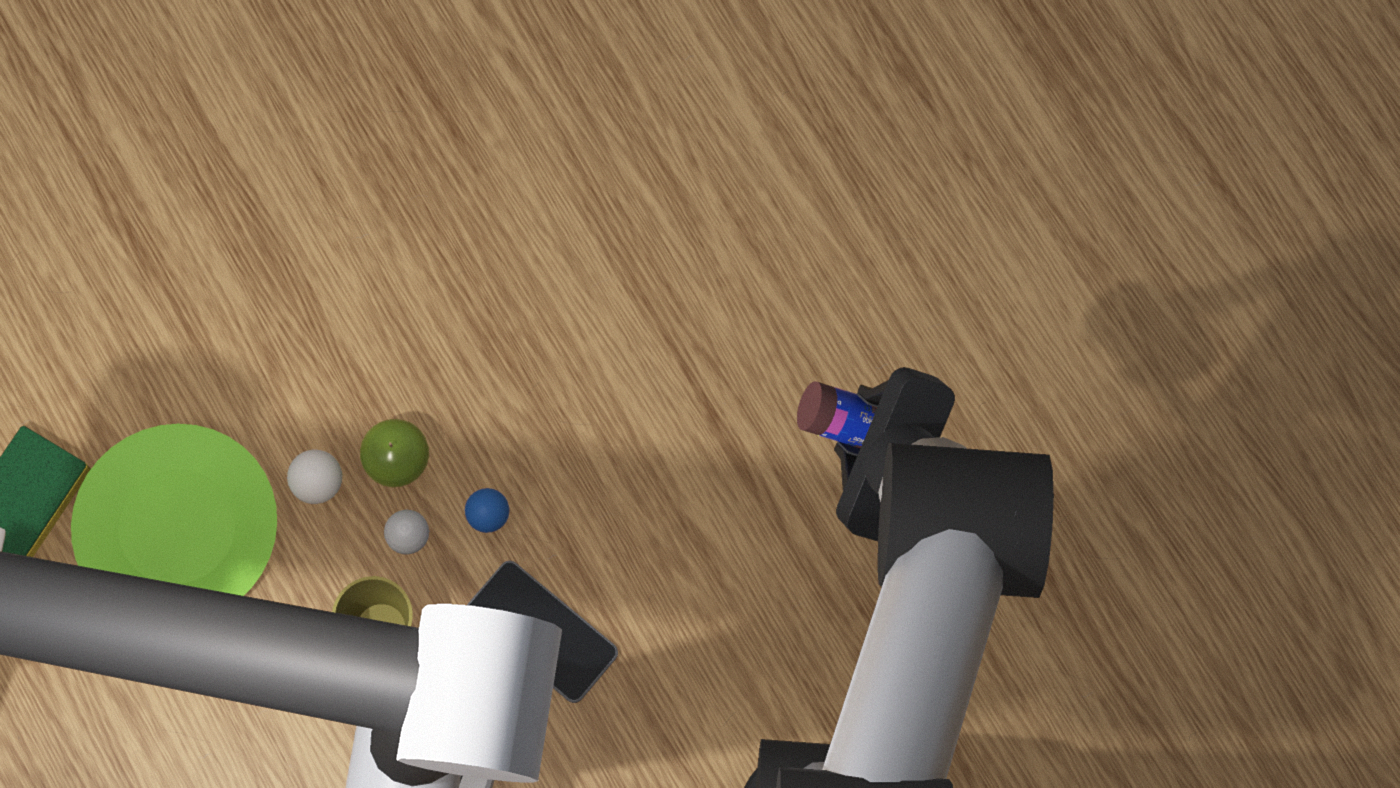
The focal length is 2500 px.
[request] Find the real distance, not the image one, between the sponge at pixel <35, 489> and the plate at pixel <177, 510>.
a: 0.19 m
b: 0.13 m
c: 0.09 m
d: 0.07 m
[reply] b
[request] how far the ball at pixel <314, 476> from the point at <388, 458>
a: 0.07 m
b: 0.13 m
c: 0.02 m
d: 0.04 m
[reply] a
[request] Please report the distance between the lens and the plate at pixel <177, 510>.
a: 1.20 m
b: 0.30 m
c: 2.40 m
d: 0.60 m
[reply] c
[request] Given the point at <198, 643> and the ball at pixel <314, 476>, return the one closer to the camera.
a: the ball at pixel <314, 476>
b: the point at <198, 643>
[reply] b
[request] Between the point at <115, 561> and the point at <710, 363>, how far is it?
a: 1.10 m
b: 0.60 m
c: 2.02 m
d: 0.33 m
[reply] b
[request] How far is the sponge at pixel <35, 489> from where the picture was taken?
a: 1.49 m
b: 3.81 m
c: 2.38 m
d: 0.93 m
[reply] c
